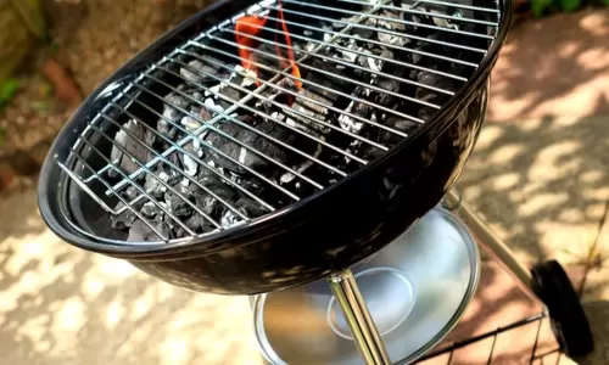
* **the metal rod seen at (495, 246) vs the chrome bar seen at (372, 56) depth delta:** 18 centimetres.
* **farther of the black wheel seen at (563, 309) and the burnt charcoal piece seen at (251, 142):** The black wheel.
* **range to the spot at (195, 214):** 107 centimetres.
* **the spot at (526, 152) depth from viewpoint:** 165 centimetres.
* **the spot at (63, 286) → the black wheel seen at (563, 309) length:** 83 centimetres.
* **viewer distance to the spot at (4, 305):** 175 centimetres.
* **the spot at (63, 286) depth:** 175 centimetres.
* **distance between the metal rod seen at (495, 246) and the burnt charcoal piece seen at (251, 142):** 35 centimetres.
